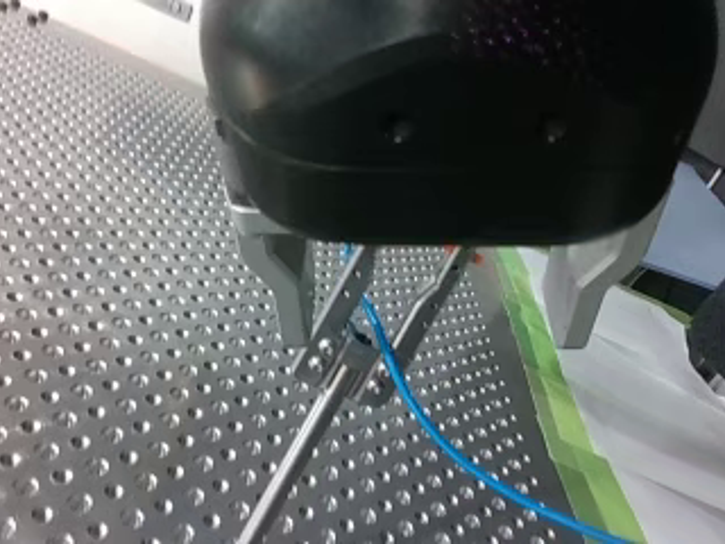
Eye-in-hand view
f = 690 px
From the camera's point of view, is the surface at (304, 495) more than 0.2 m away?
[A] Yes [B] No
A
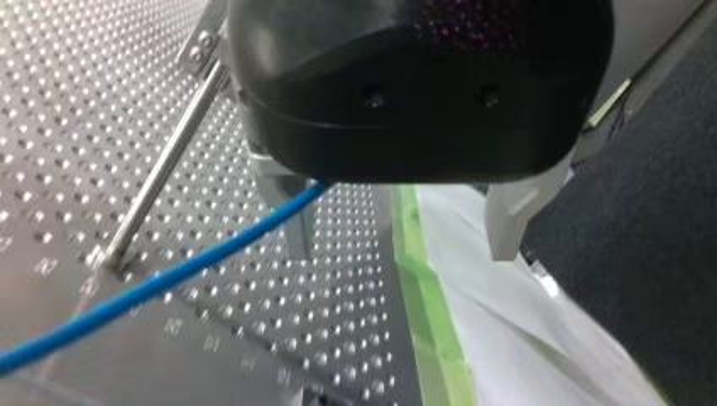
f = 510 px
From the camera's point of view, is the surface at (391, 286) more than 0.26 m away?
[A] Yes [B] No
A
